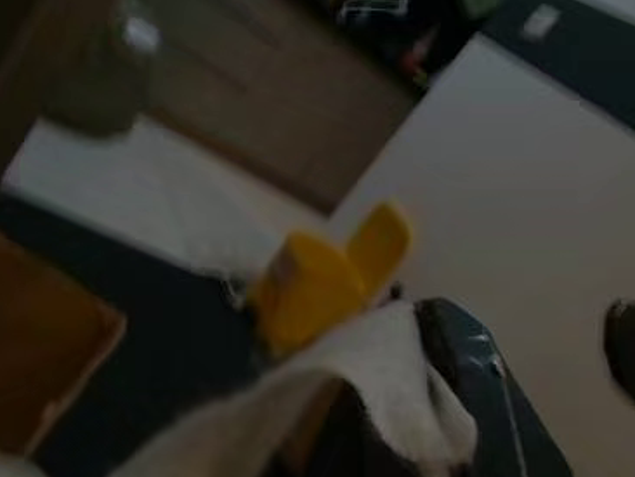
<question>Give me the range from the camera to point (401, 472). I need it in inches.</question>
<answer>Looks like 2.7 in.</answer>
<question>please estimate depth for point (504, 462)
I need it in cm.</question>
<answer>Looks like 6.8 cm.</answer>
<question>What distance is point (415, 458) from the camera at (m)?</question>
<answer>0.068 m, roughly.</answer>
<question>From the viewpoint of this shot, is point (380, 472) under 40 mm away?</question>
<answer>no</answer>
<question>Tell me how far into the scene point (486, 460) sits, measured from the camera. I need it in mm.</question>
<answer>Roughly 67 mm from the viewpoint.</answer>
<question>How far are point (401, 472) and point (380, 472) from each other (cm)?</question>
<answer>Best guess: 0.2 cm.</answer>
